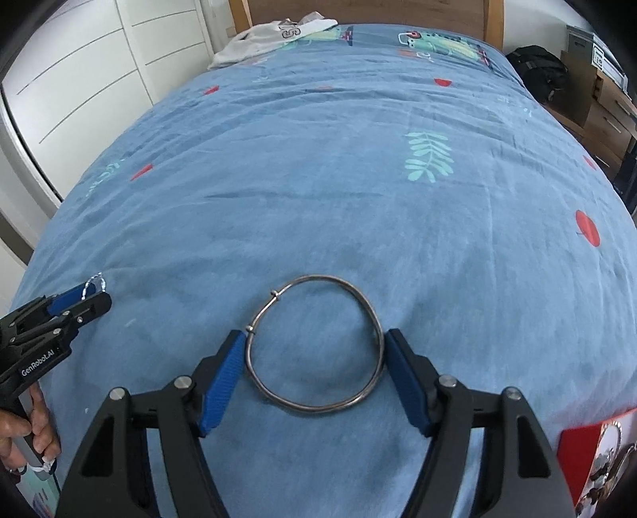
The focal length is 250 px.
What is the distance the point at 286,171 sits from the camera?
0.19 m

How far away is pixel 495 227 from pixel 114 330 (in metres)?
0.29

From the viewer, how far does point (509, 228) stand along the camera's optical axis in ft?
0.46

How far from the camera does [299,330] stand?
0.12 m

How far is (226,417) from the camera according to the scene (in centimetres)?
10.2

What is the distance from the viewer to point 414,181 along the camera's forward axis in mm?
172

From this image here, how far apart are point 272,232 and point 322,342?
79mm

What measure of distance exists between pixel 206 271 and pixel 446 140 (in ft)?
0.84

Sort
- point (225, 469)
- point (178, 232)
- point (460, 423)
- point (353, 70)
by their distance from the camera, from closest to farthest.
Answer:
point (460, 423)
point (225, 469)
point (178, 232)
point (353, 70)

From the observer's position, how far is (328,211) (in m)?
0.16

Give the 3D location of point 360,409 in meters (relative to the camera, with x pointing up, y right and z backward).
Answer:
(-0.065, 0.021, -0.098)

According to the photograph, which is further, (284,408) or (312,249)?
(312,249)

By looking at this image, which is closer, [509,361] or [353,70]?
[509,361]

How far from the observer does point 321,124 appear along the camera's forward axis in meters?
0.23

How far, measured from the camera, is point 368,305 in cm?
12.3

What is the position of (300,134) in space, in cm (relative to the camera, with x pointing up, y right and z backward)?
(13.9, -1.5, -22.7)

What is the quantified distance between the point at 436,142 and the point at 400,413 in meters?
0.24

